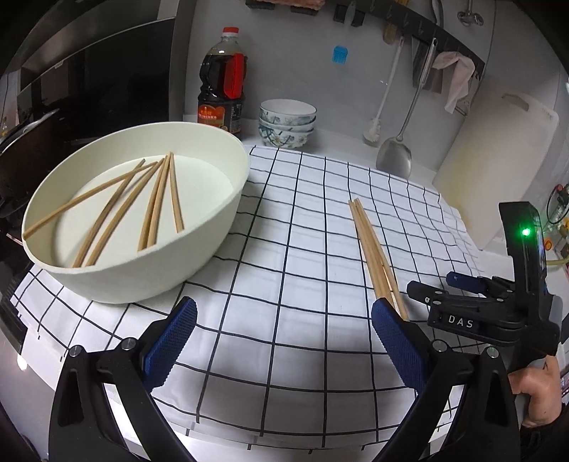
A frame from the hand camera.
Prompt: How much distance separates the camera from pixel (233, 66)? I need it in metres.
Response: 0.305 m

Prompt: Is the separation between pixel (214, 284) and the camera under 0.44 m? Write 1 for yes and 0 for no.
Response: 1

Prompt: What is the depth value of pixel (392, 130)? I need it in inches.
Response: 17.9 in

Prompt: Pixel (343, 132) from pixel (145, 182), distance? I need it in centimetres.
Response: 45.2 cm

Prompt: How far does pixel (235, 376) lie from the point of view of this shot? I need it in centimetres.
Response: 14.1 cm

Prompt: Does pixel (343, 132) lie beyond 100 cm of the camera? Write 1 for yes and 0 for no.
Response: 0

